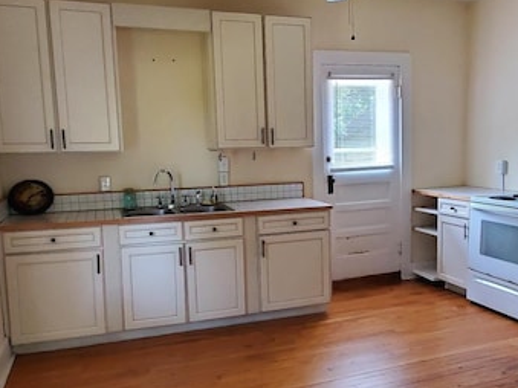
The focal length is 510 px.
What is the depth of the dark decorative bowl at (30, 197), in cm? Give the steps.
Edges: (5, 197), (54, 197)
Real size ≈ 36.4 cm
Size in pixels = 54 − 5 = 49 px
Depth = focal length × real size / size in pixels = 510 × 36.4 / 49 = 378.9 cm
